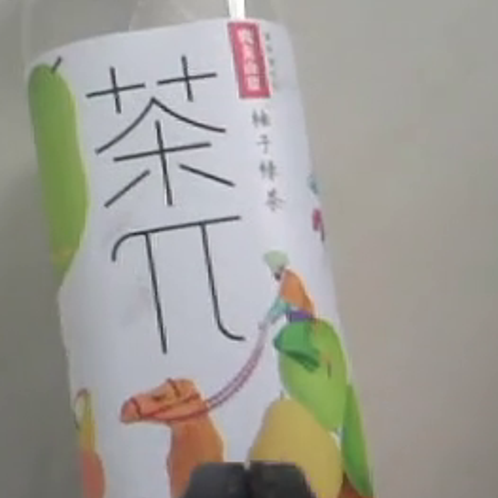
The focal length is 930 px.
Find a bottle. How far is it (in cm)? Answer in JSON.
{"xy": [182, 250], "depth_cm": 18.8}
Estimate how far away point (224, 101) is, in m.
0.19
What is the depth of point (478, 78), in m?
0.25
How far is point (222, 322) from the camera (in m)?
0.19
